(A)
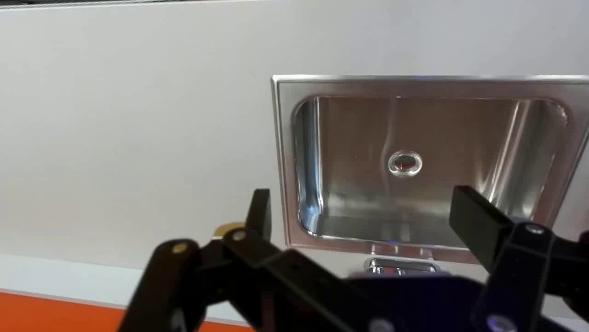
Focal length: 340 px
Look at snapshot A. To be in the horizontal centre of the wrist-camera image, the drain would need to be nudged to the left.
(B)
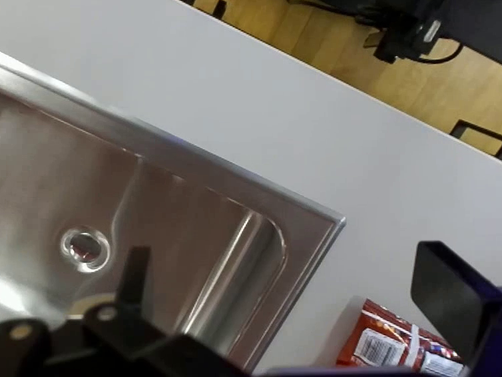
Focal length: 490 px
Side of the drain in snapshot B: left.
